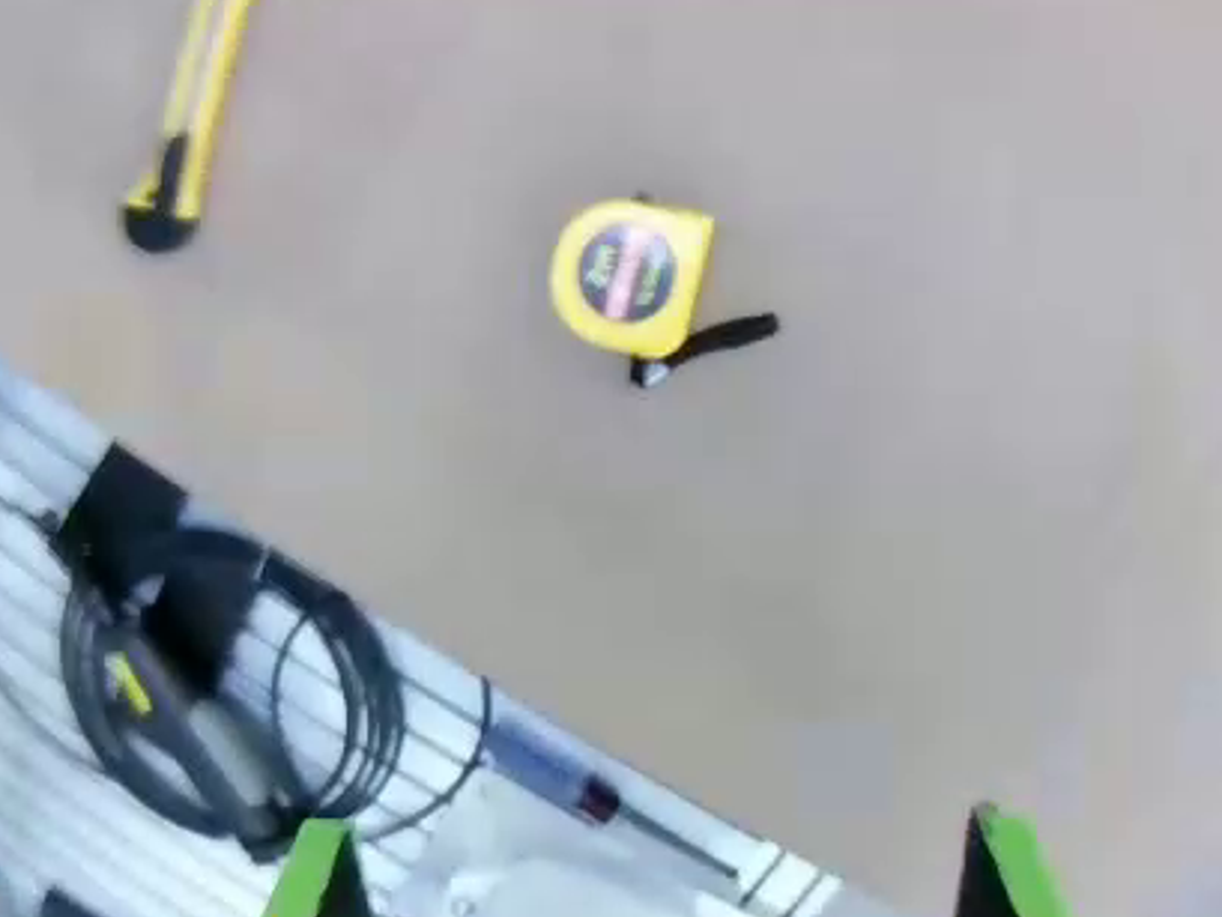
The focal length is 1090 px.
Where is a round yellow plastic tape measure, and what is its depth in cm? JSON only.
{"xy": [631, 258], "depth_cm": 41.6}
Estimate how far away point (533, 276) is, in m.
0.440
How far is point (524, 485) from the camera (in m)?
0.463
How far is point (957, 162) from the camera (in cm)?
41.6
